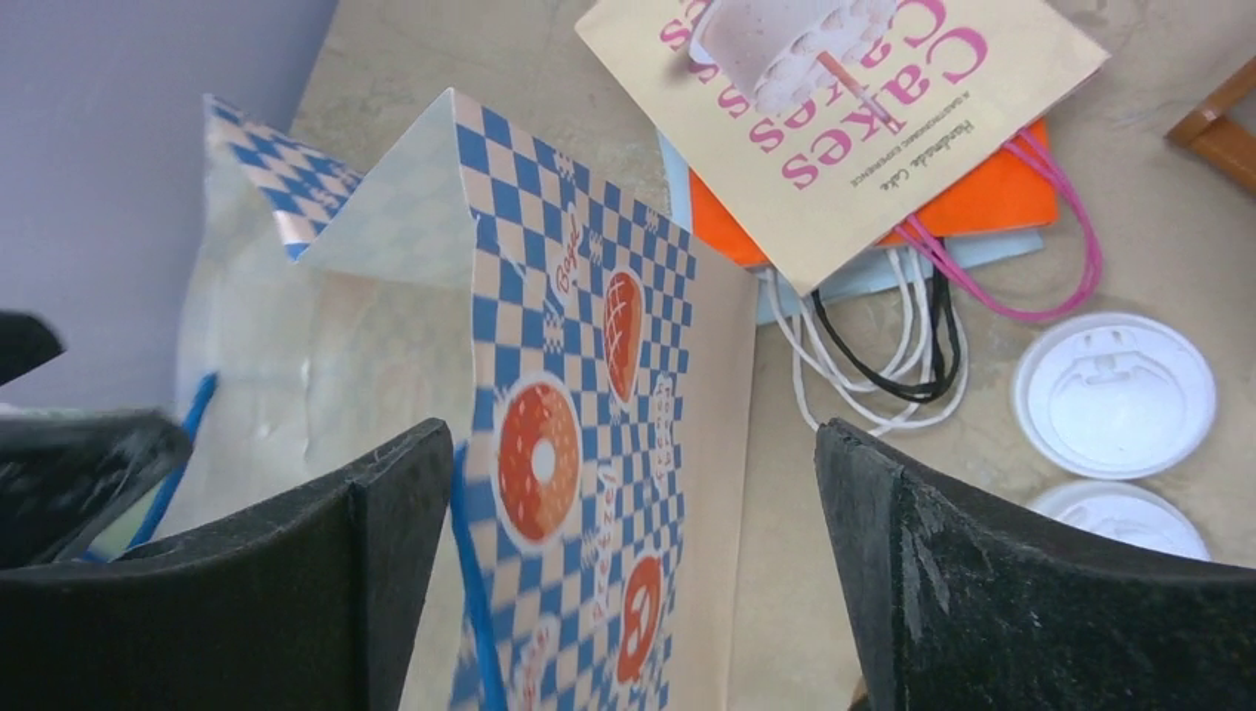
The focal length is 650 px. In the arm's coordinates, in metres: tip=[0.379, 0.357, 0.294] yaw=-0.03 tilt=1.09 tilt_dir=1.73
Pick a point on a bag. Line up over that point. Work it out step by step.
Bag: at (486, 296)
Where the gripper would land: (780, 456)
Gap right in the image: about -0.039 m
Gap up in the image: about 0.035 m
Image right, in the arm's axes = (cos(yaw), sin(yaw)) = (cos(-0.03), sin(-0.03)) = (1.000, -0.030)
Image up, in the arm's axes = (-sin(yaw), cos(yaw)) = (0.030, 1.000)
Move = gap right * image right + gap up * image up = -0.039 * (1.000, -0.030) + 0.035 * (0.030, 1.000) = (-0.038, 0.036) m
Goal = tip + move = (0.379, 0.357) + (-0.038, 0.036) = (0.341, 0.393) m
Length of the move = sqrt((-0.038)^2 + 0.036^2) = 0.052 m
Lined up before the move (within 0.02 m)? 0.052 >= 0.02, so no
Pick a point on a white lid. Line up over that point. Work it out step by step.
White lid: at (1114, 388)
Where the gripper would land: (780, 456)
Gap right in the image: about 0.178 m
Gap up in the image: about 0.033 m
Image right, in the arm's axes = (cos(yaw), sin(yaw)) = (cos(-0.03), sin(-0.03)) = (1.000, -0.030)
Image up, in the arm's axes = (-sin(yaw), cos(yaw)) = (0.030, 1.000)
Move = gap right * image right + gap up * image up = 0.178 * (1.000, -0.030) + 0.033 * (0.030, 1.000) = (0.179, 0.028) m
Goal = tip + move = (0.379, 0.357) + (0.179, 0.028) = (0.558, 0.385) m
Length of the move = sqrt(0.179^2 + 0.028^2) = 0.181 m
Lined up before the move (within 0.02 m)? 0.181 >= 0.02, so no
